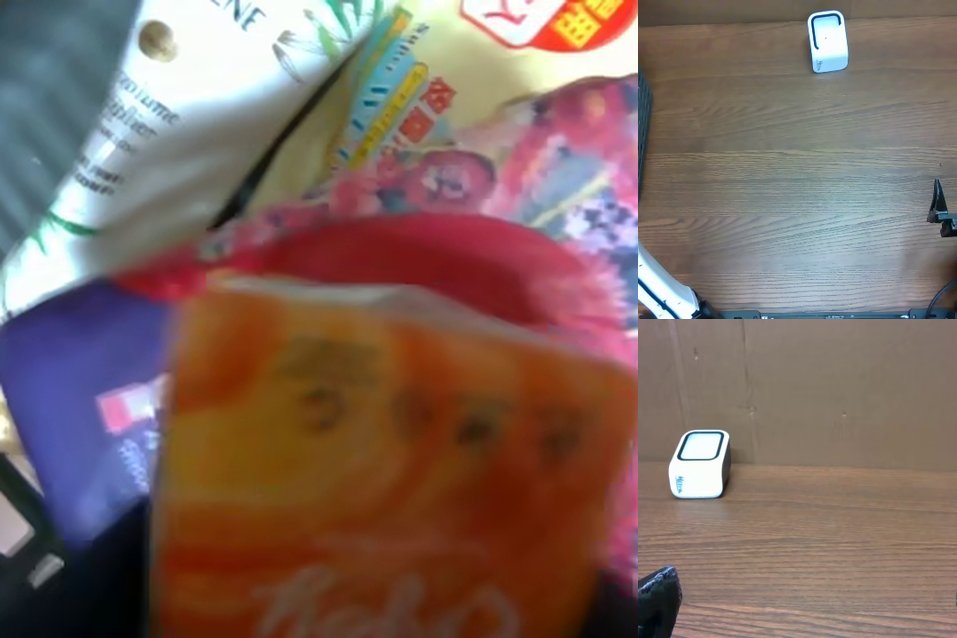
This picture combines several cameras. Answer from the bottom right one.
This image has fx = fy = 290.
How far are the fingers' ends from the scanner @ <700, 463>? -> 444 millimetres
